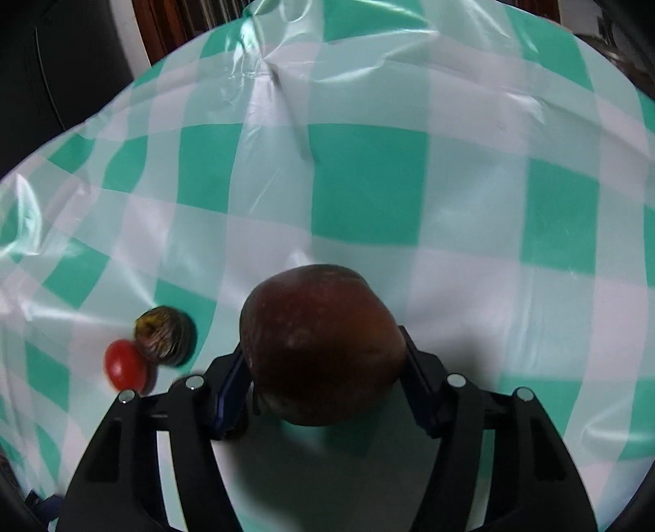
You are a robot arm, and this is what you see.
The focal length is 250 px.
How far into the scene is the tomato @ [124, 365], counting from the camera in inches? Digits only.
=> 4.3
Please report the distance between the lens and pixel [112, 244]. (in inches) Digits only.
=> 6.0
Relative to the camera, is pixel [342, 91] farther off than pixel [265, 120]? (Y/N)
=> N.
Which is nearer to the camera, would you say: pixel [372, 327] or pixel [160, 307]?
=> pixel [372, 327]
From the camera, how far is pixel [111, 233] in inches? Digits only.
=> 6.0
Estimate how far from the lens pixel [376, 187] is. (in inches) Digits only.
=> 4.4
